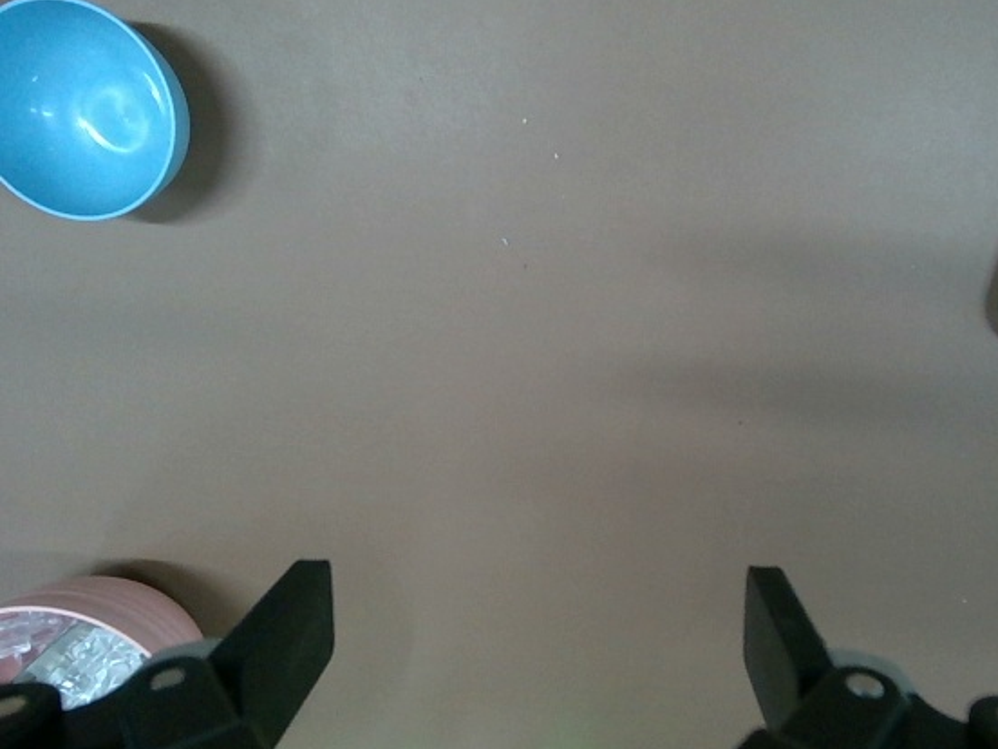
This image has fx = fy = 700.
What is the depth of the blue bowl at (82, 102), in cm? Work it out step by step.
True size ≈ 13.3 cm
Edges: (94, 6), (94, 219)
Apparent size = 219 - 6 = 213 px
Distance = focal length · true size / apparent size = 700 · 13.3 / 213 = 43.7 cm
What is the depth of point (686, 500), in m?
0.565
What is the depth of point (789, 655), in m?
0.117
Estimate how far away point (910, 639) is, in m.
0.599
